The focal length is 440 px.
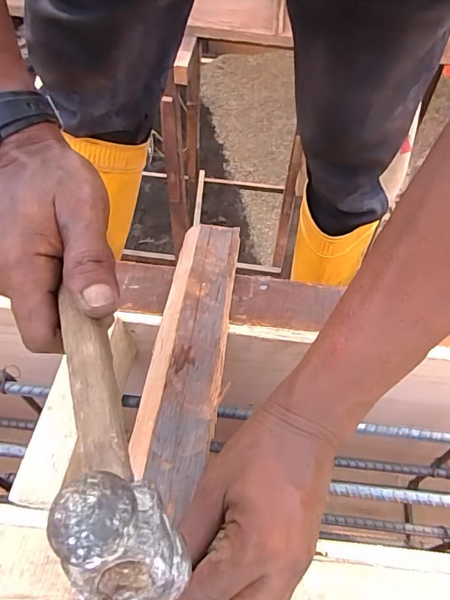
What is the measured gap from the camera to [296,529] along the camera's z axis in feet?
0.75

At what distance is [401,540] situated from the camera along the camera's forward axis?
20.89 inches

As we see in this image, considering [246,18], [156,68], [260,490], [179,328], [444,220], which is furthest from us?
[246,18]

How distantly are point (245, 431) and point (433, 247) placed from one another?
0.494 feet

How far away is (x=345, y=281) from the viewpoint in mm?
632

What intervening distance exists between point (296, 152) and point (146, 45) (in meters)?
2.07

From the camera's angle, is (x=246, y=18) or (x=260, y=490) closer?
(x=260, y=490)

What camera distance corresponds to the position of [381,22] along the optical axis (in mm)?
380

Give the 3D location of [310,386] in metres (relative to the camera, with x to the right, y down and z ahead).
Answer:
(0.051, 0.051, 0.257)

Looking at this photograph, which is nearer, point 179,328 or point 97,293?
point 97,293

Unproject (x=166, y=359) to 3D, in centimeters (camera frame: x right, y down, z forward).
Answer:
(-4.6, 4.7, 35.2)

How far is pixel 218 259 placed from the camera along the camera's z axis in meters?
0.41

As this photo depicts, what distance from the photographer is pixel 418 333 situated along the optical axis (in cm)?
23.1

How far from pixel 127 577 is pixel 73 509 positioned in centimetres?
3.2

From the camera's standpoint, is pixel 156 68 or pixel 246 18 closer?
pixel 156 68

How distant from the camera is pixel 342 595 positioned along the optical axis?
275mm

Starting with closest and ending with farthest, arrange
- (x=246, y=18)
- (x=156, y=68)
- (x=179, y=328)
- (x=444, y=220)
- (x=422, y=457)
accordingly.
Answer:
(x=444, y=220) → (x=179, y=328) → (x=156, y=68) → (x=422, y=457) → (x=246, y=18)

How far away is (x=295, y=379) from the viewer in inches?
10.39

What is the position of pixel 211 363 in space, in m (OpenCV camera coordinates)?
(-0.010, 0.050, 0.348)

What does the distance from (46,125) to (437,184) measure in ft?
0.72

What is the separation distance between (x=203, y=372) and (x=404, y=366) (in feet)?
0.51

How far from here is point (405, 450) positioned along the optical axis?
582 millimetres

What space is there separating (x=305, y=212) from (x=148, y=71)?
0.820 feet
